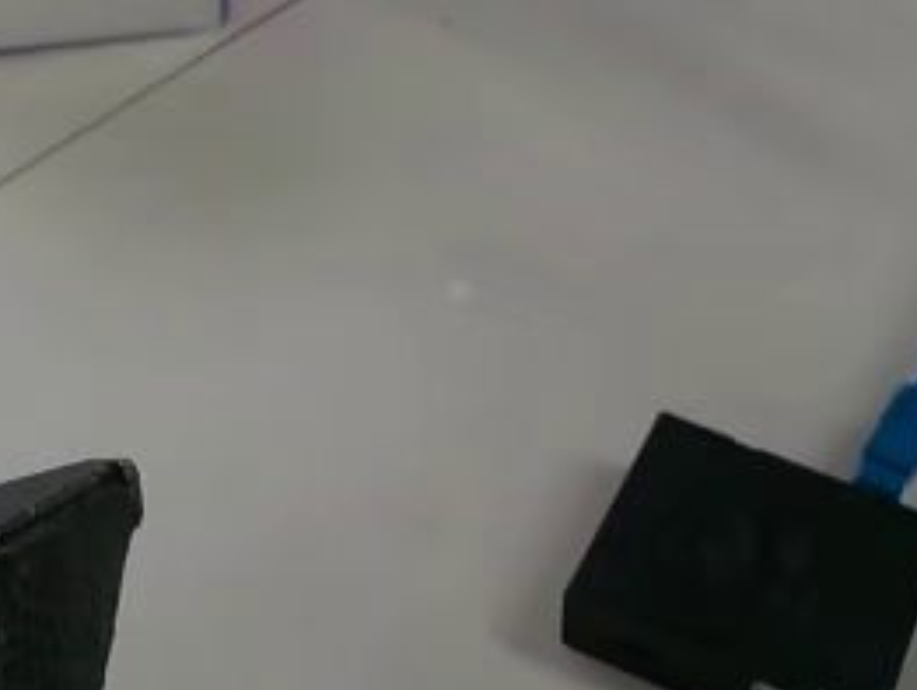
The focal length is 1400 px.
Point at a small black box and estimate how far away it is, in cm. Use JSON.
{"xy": [750, 583], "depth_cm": 23.2}
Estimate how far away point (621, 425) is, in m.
0.265
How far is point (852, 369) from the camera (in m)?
0.273
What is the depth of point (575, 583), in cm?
23.2
